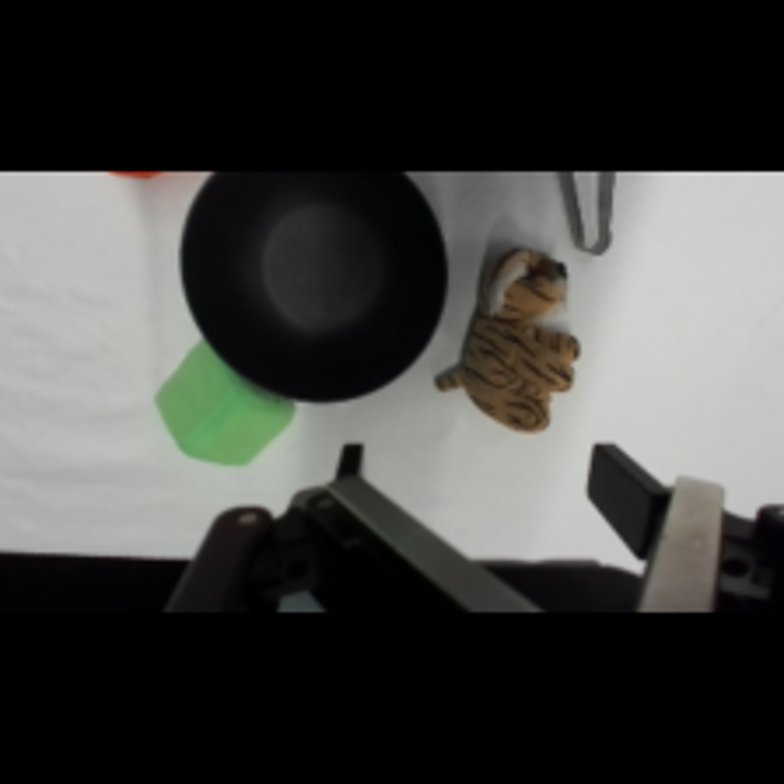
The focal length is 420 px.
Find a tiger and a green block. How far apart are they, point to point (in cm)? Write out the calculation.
Tiger: at (512, 358), depth ≈ 31.6 cm
Green block: at (218, 407), depth ≈ 33.5 cm
Offset in the image plane ≈ 23.0 cm
Depth offset = 33.5 − 31.6 = 1.9 cm
Distance = √(offset in the image plane² + depth offset²) = √(23.0² + 1.9²) = 23.1 cm
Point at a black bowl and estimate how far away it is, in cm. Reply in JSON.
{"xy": [316, 281], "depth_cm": 34.5}
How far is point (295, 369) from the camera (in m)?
0.337
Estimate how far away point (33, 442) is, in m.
0.385
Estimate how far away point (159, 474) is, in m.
0.406
